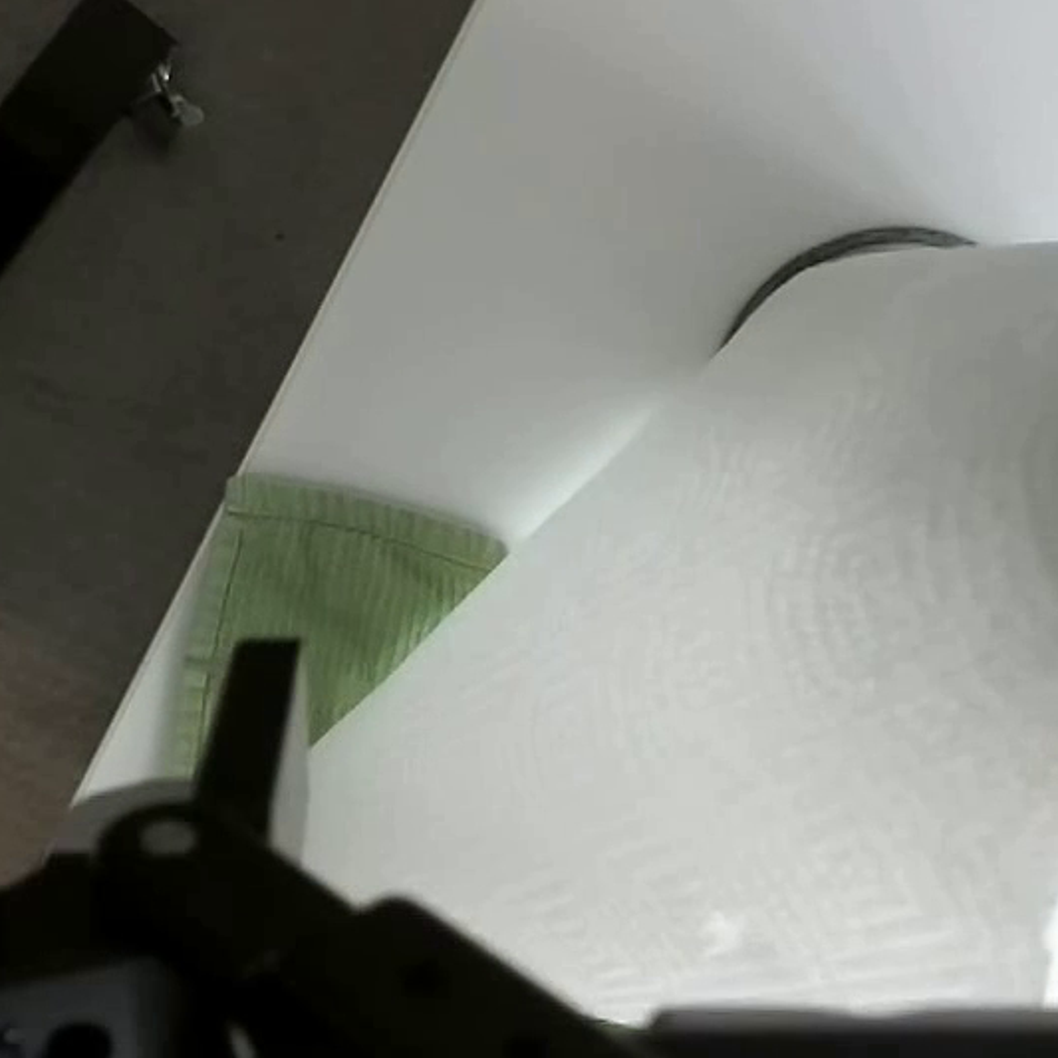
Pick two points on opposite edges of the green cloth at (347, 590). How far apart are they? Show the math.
Real span ≈ 8.9 cm
Edge pixels: (317, 738), (367, 497)
Span in pixels = √((367 - 317)² + (738 - 497)²) = 246 px
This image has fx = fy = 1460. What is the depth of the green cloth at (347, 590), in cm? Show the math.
Depth = focal length · real span / span in pixels = 1460 · 8.9 / 246 = 52.8 cm
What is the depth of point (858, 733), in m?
0.286
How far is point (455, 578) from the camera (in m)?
0.517
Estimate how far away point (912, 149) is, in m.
0.509
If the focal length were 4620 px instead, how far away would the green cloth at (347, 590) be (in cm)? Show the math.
Depth = focal length · real span / span in pixels = 4620 · 8.9 / 246 = 167.1 cm
